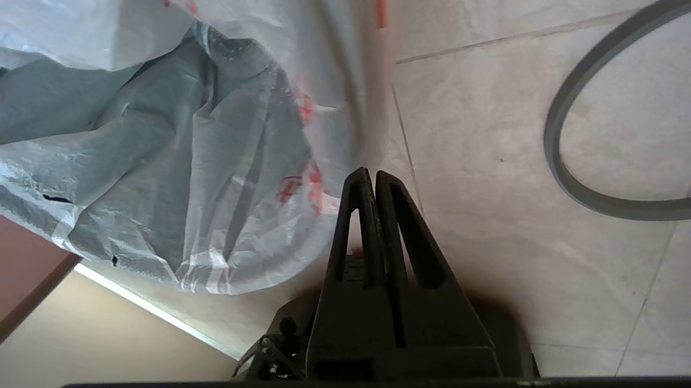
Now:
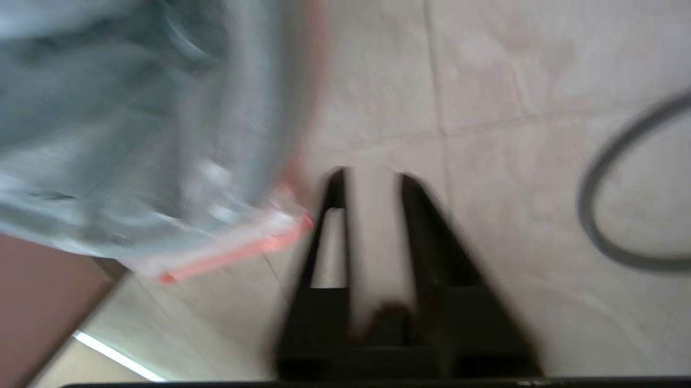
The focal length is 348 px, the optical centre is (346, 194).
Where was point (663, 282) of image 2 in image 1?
[645, 230]
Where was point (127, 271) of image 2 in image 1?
hidden
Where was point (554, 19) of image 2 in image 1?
out of view
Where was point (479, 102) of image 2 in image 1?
[423, 26]
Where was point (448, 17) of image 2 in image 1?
out of view
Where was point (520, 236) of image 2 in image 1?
[485, 180]
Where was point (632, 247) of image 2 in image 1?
[608, 191]
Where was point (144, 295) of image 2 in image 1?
hidden
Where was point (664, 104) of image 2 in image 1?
[636, 17]
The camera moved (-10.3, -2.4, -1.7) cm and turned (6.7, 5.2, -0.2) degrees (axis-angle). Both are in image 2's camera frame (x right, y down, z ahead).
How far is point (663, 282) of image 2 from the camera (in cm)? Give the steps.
In image 1: (645, 230)
Lens distortion: small
Corrected for the turn = (645, 230) rotated by (-6.7, -5.2, 0.2) degrees = (599, 269)
Shift in x = 599 − 663 = -64 px
Pixels from centre = 599 − 346 = 253 px
Depth = (focal length × move right − pixels from centre × move ahead) / shift = (348 × (-10.3) − 253 × (-1.7)) / (-64) = (-3584.4 − (-430.1)) / (-64) = -3154.3 / (-64) = 49.3 cm
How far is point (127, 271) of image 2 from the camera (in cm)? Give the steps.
In image 1: hidden, so can't triangulate
Depth by eye ≈ 65.8 cm
